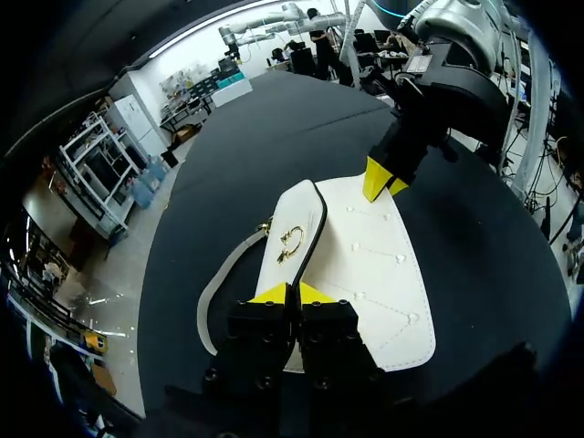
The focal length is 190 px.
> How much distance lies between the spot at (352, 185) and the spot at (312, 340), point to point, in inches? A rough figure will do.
Looks like 7 inches.
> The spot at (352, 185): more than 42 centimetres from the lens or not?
No
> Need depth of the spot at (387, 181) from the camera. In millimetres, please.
183 millimetres.
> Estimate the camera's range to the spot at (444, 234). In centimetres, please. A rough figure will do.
Roughly 18 centimetres.
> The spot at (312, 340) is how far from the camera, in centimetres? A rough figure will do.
Close to 7 centimetres.
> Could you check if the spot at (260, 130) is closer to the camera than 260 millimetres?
No
